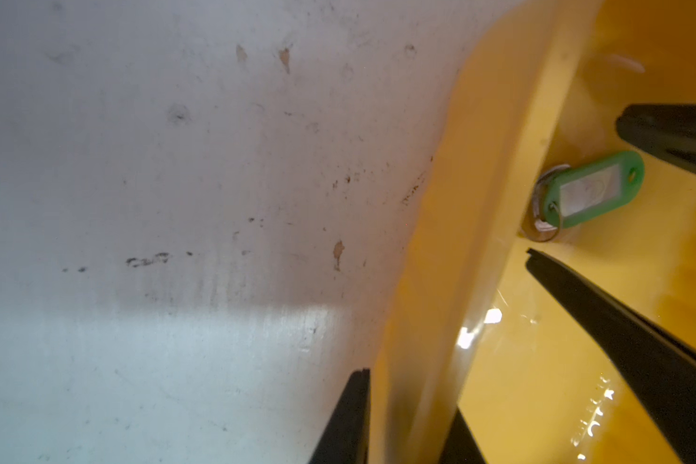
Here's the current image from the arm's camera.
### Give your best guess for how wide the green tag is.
0.8 inches

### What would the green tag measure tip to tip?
1.7 inches

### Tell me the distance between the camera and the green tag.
4.8 inches

